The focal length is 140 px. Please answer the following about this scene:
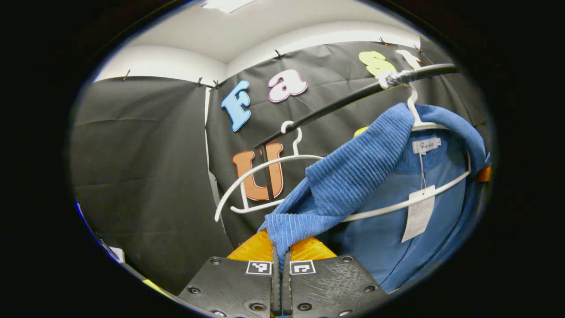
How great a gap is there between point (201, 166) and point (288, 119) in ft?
1.818

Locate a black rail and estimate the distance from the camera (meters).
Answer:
(344, 99), 0.173 meters

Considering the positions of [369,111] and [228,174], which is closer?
[369,111]

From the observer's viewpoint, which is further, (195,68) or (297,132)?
(195,68)

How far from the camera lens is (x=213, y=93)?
2.767ft

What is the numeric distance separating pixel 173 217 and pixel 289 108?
85.2 centimetres

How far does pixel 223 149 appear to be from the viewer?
29.99 inches

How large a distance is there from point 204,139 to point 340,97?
0.783 m

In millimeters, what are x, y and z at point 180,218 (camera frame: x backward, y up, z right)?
(-537, -336, -527)

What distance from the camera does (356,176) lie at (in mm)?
107

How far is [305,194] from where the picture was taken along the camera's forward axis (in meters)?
0.131

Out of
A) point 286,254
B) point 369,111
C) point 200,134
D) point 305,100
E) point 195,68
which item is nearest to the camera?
point 286,254

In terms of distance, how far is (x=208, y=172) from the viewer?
0.763 meters

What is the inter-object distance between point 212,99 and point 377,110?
3.329 ft

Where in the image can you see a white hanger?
[415,201]

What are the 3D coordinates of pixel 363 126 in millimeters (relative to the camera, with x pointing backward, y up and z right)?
(-479, 160, 324)

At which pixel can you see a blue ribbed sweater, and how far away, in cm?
(353,177), 10.8 cm

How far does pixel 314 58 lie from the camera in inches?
22.11

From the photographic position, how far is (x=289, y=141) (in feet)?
2.028

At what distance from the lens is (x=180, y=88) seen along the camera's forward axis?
64.7cm
